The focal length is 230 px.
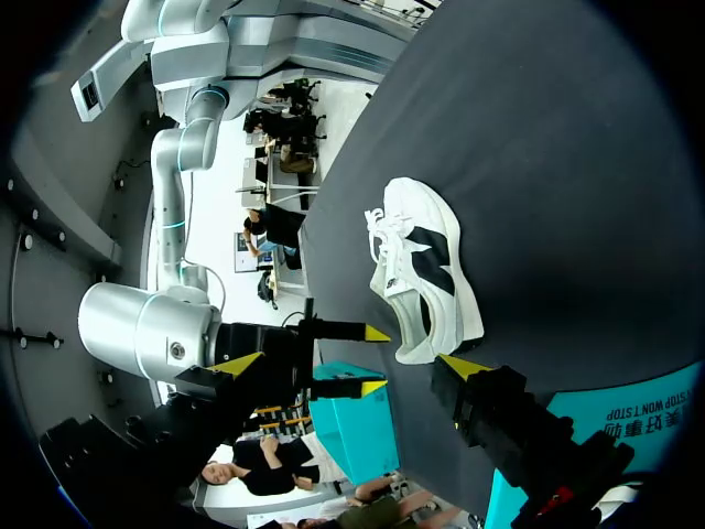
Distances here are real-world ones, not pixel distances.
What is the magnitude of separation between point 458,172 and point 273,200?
3.27m

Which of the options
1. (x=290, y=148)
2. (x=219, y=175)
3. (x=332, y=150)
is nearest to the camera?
(x=332, y=150)

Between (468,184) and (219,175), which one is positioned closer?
(468,184)

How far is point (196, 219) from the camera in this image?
293.5cm

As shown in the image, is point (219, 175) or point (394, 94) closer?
point (394, 94)

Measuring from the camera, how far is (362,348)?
62.3cm

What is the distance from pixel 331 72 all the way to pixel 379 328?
90.5 cm

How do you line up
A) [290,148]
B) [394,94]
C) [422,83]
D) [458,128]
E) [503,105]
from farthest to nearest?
[290,148] → [394,94] → [422,83] → [458,128] → [503,105]

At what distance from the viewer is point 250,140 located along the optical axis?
358.0cm

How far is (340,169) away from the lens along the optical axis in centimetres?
66.4

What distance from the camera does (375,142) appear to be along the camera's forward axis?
1.579 ft

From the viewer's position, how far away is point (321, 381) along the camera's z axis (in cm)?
23.4

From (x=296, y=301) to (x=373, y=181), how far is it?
292.3cm

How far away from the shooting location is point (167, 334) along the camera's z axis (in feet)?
0.52

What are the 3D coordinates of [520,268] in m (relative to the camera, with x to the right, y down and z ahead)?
(0.202, -0.002, 0.223)

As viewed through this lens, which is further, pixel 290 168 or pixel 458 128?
pixel 290 168

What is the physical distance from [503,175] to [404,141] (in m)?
0.23

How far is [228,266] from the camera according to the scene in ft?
9.84

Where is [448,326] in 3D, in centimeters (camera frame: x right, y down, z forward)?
(12.0, 6.9, 26.1)

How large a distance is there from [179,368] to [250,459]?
125.5cm

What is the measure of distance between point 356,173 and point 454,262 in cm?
39.2

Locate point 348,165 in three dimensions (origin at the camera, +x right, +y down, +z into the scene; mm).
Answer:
(-6, -296, 616)

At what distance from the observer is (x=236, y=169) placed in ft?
11.04
